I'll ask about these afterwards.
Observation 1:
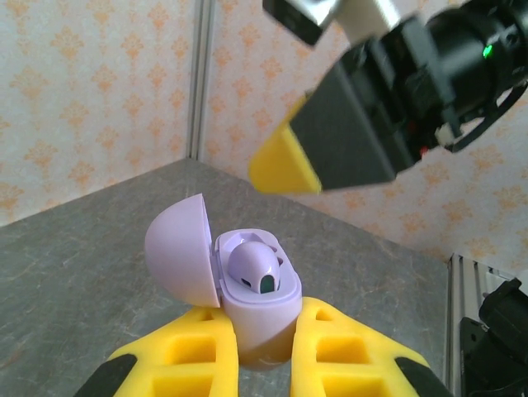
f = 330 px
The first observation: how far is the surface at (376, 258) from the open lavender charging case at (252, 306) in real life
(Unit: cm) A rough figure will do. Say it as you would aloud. sixty-three centimetres
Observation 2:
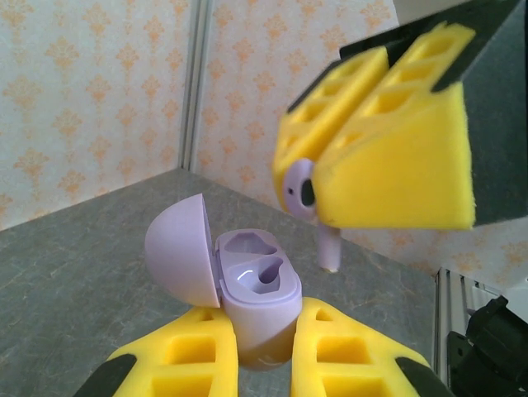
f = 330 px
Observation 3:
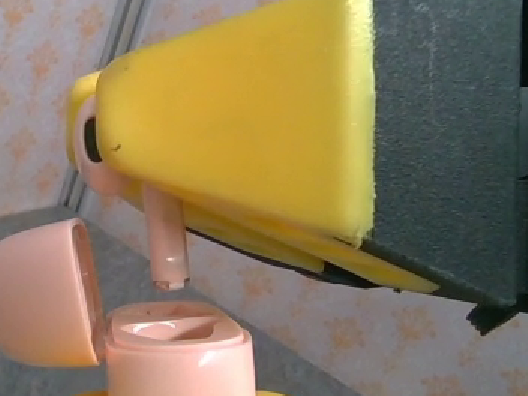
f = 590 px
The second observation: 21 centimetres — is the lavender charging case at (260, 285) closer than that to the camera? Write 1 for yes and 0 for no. 1
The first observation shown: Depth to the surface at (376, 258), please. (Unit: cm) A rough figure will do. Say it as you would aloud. sixty-five centimetres
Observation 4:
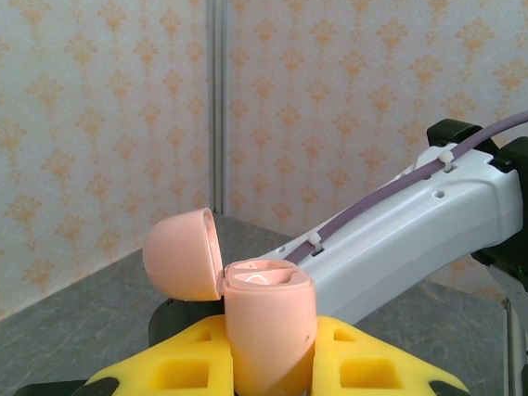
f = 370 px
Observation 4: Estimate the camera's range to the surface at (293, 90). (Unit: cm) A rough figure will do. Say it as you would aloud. eighty-four centimetres
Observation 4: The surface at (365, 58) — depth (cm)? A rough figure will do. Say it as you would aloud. seventy-three centimetres
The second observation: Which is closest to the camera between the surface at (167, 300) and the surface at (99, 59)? the surface at (167, 300)
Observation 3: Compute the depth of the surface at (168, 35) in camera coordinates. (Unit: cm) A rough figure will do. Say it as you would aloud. eighty-seven centimetres
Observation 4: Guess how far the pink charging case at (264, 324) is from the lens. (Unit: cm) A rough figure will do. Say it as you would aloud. seven centimetres
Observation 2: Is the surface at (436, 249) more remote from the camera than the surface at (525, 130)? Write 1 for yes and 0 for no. 1
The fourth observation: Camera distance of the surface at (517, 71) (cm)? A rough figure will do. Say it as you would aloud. sixty-one centimetres
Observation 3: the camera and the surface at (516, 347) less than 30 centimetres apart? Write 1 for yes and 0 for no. 0
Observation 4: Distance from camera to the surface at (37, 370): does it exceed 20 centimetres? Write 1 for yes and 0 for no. 1
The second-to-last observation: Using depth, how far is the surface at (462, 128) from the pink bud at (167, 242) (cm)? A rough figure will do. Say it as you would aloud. five centimetres
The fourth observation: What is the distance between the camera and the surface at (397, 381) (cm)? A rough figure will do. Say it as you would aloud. six centimetres
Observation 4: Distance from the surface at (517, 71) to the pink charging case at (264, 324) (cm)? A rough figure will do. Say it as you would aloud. seventy-three centimetres
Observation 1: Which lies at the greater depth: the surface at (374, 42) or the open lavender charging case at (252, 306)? the surface at (374, 42)
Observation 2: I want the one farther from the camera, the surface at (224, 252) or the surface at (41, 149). the surface at (41, 149)
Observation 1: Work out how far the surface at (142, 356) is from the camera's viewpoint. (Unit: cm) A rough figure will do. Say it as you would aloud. six centimetres
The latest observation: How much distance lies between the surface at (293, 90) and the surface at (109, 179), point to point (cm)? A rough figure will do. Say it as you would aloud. forty-four centimetres
